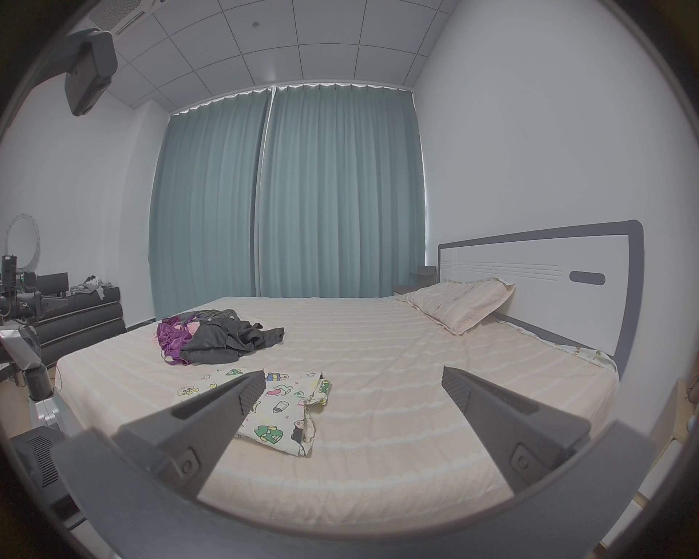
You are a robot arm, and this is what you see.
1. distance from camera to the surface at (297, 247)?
180.5 centimetres
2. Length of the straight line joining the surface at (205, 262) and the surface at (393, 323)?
199.0 centimetres
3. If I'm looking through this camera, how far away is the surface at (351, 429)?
30.0 centimetres
